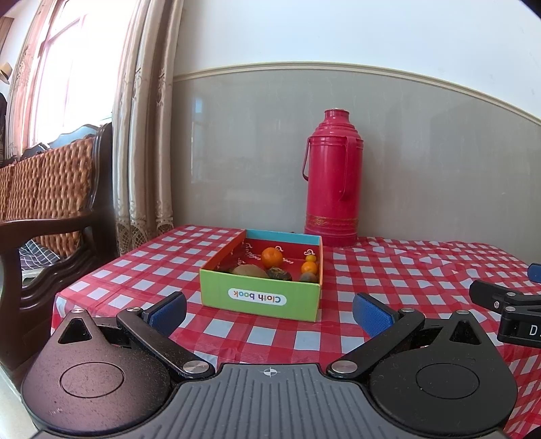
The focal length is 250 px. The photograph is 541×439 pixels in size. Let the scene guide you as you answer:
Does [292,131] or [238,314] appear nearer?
[238,314]

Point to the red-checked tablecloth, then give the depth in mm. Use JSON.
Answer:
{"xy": [406, 270], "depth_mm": 485}

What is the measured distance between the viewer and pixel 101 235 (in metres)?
0.746

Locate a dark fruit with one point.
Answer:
(278, 274)

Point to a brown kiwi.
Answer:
(249,270)

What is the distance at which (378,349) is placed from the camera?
0.219ft

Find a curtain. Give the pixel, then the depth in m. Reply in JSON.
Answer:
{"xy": [142, 135], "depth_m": 0.685}

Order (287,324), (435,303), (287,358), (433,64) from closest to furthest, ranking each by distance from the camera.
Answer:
(287,358)
(287,324)
(435,303)
(433,64)

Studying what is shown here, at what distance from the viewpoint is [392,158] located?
691 mm

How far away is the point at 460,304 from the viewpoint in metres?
0.328

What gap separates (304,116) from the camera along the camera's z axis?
0.713m

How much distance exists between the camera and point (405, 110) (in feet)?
2.110

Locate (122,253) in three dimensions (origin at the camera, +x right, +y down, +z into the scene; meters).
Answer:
(-0.497, 0.070, 0.749)

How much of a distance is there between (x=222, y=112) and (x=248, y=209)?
1.110 ft

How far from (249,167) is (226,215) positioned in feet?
0.587

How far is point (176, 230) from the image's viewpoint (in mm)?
736

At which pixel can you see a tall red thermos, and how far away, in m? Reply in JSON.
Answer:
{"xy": [333, 176], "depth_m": 0.589}

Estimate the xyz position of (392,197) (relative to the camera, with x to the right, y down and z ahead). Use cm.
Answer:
(38.1, -11.1, 71.7)

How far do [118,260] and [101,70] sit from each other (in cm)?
109.6

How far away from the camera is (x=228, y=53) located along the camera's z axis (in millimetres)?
709

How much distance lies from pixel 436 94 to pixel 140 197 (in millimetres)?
1026

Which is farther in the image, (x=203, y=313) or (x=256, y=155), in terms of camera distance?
(x=256, y=155)
